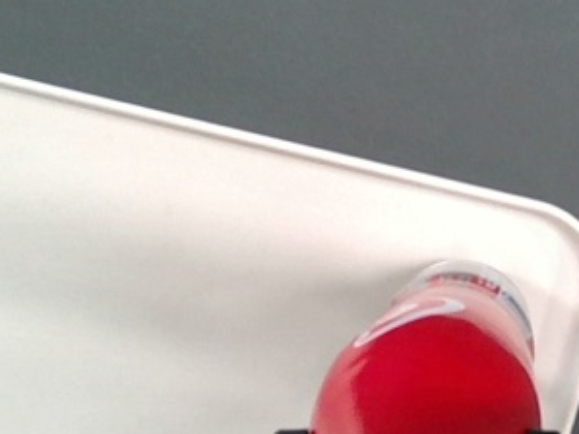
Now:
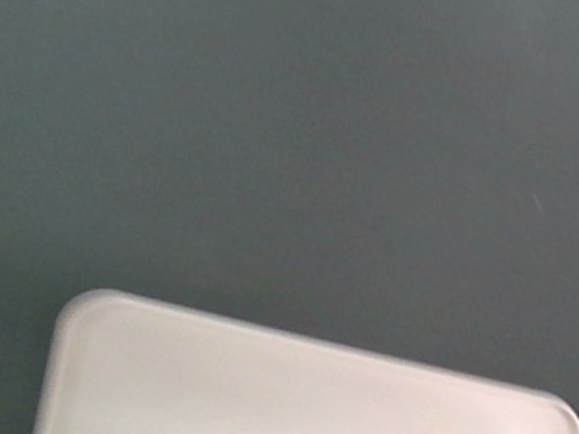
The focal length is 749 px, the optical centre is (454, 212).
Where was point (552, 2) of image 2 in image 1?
out of view
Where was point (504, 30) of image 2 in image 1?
out of view
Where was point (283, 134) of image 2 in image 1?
out of view
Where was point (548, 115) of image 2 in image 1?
out of view
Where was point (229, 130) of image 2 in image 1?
out of view
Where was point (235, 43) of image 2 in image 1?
out of view
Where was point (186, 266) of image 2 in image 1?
out of view
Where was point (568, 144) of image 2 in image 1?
out of view
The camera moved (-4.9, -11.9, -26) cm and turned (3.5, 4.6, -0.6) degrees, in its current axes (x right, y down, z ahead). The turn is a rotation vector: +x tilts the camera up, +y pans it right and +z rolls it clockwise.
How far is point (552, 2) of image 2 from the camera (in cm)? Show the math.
Match in image 1: out of view, so can't triangulate
Estimated depth ≈ 51.3 cm
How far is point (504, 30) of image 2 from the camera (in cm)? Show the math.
Match in image 1: out of view, so can't triangulate
Estimated depth ≈ 51.3 cm
